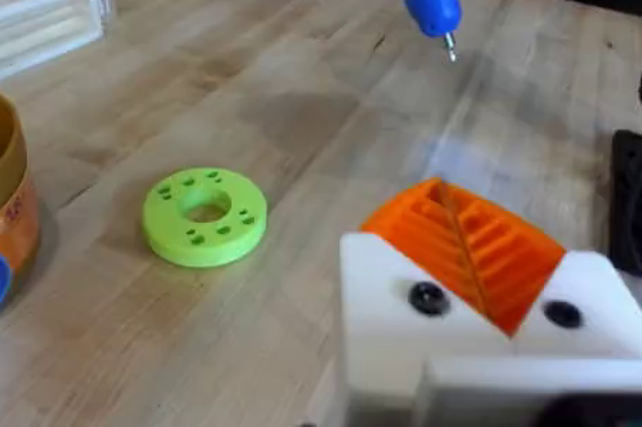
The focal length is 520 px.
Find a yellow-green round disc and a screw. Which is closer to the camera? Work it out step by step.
Yellow-green round disc: at (205, 204), depth: about 38.6 cm
Screw: at (428, 300), depth: about 11.4 cm
Compare the depths: 11.4 < 38.6
Closer to the camera: screw
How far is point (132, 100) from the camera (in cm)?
50.5
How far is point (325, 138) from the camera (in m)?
0.480
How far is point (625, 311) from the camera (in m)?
0.114
